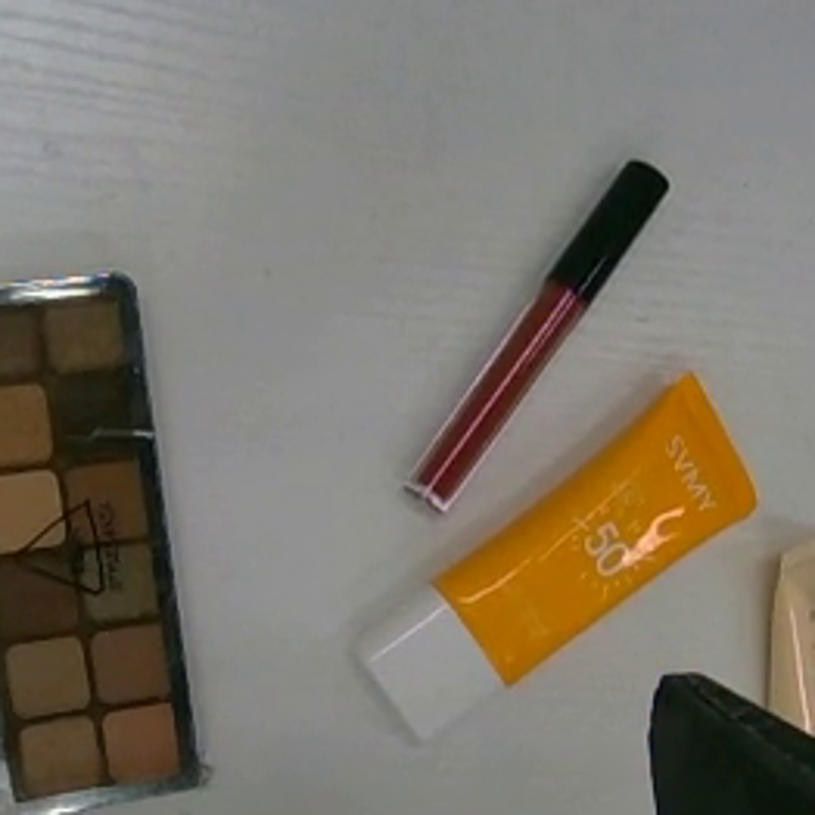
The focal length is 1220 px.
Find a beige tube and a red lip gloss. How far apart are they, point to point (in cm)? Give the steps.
Beige tube: pixel (801, 626), depth: about 33.6 cm
Red lip gloss: pixel (577, 278), depth: about 30.9 cm
Offset in the image plane: about 11.3 cm
Depth offset = 33.6 - 30.9 = 2.7 cm
Straight-line distance = sqrt(offset in the image plane^2 + depth offset^2) = sqrt(11.3^2 + 2.7^2) = 11.6 cm
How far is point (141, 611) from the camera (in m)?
0.305
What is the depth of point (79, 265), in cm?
29.3
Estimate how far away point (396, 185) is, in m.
0.306
